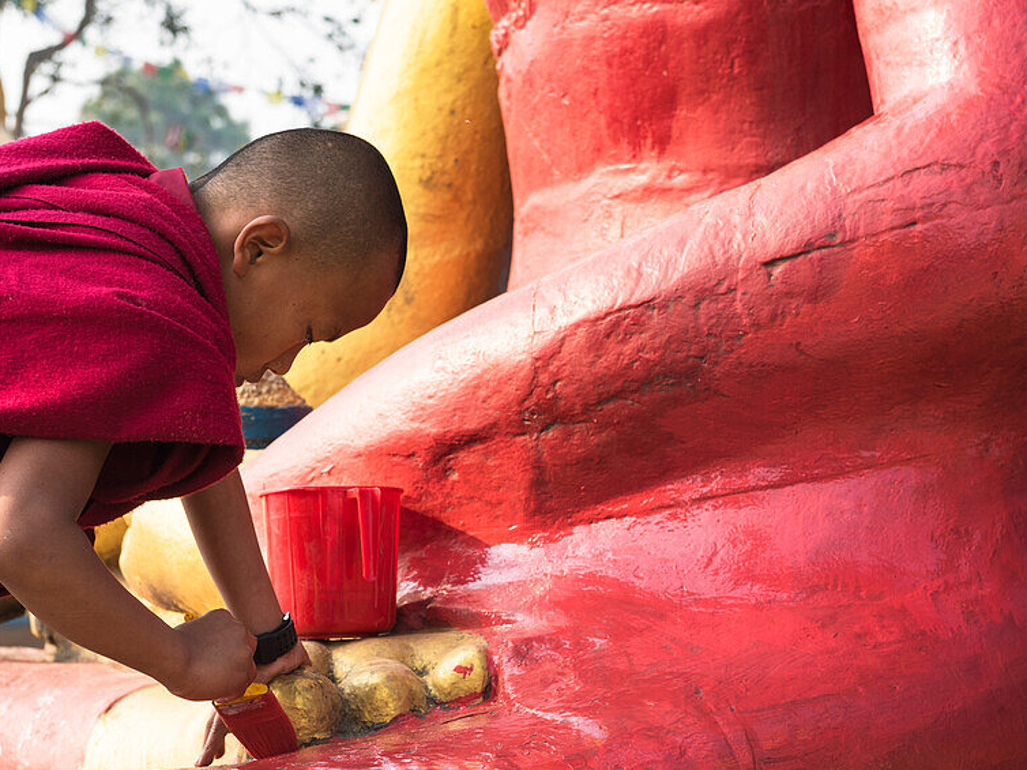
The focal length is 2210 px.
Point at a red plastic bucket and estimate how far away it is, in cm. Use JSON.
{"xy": [334, 556], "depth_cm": 214.8}
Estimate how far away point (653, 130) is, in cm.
254.7
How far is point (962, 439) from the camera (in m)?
2.123
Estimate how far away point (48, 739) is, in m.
2.594
